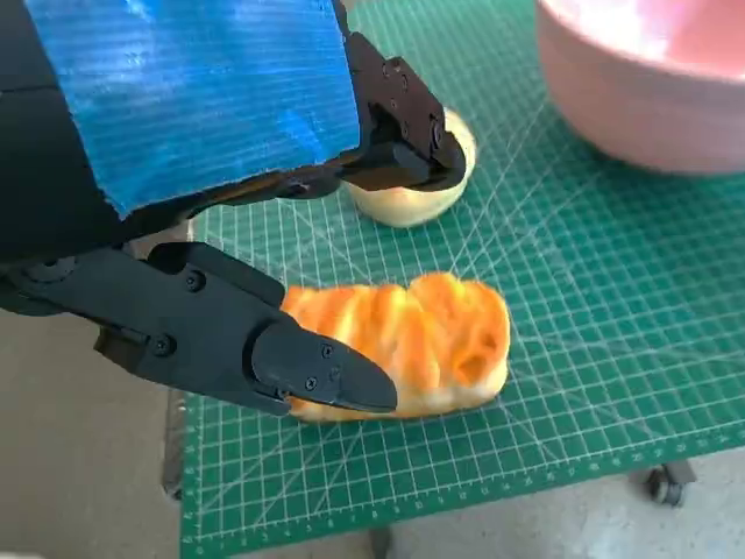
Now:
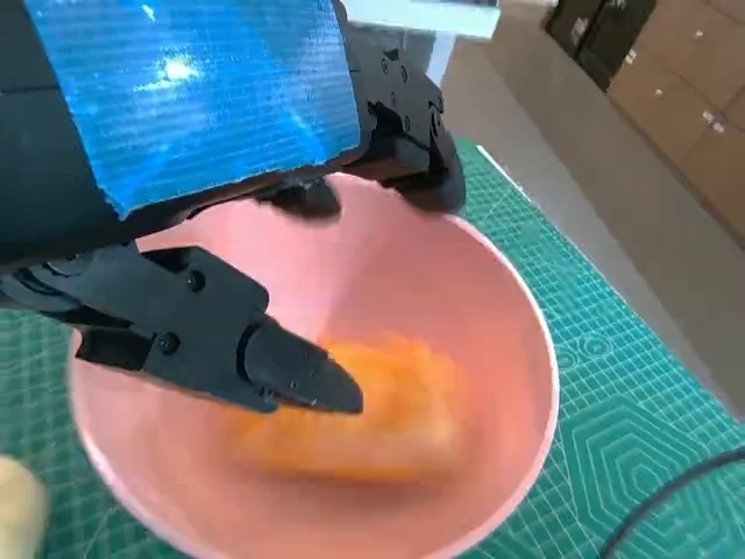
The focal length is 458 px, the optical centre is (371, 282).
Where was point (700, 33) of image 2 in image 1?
out of view
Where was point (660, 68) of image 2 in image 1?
out of view
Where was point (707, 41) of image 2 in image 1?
out of view
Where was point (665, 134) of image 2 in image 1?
out of view
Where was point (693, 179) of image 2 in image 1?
out of view
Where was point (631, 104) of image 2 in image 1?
out of view
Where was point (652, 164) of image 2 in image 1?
out of view
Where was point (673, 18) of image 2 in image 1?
out of view
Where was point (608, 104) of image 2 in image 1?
out of view
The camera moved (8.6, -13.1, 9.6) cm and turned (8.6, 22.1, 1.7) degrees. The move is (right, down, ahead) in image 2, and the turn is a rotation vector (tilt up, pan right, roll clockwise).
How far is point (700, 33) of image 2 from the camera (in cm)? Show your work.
Match in image 1: out of view, so can't triangulate
Estimated depth ≈ 207.2 cm
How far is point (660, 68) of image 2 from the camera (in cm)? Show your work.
Match in image 1: out of view, so can't triangulate
Estimated depth ≈ 226.5 cm
